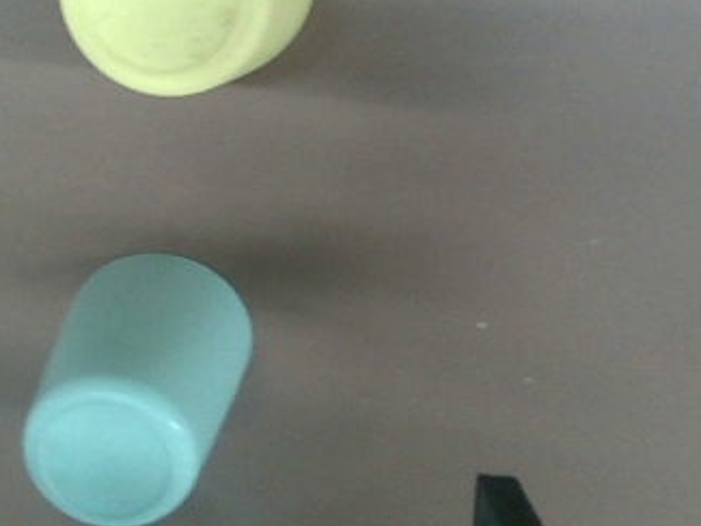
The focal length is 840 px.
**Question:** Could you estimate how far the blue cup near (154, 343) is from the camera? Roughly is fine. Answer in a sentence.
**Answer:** The camera sees the blue cup near (154, 343) at a depth of 277 mm.

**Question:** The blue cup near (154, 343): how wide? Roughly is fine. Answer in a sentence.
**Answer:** The blue cup near (154, 343) measures 61 mm across.

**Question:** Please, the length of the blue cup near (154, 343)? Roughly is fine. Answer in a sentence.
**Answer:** The span of the blue cup near (154, 343) along its longest direction is 100 mm.

